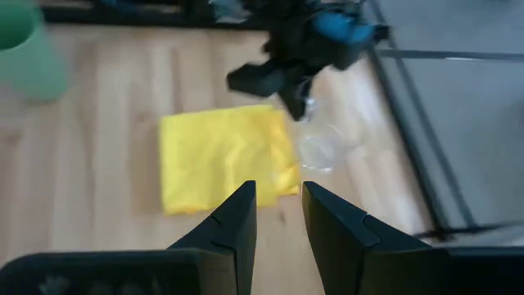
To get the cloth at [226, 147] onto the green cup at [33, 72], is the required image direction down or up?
up

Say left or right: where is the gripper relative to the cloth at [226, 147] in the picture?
right

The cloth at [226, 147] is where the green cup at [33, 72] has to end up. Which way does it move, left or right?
right

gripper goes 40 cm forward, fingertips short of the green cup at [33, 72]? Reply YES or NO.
NO

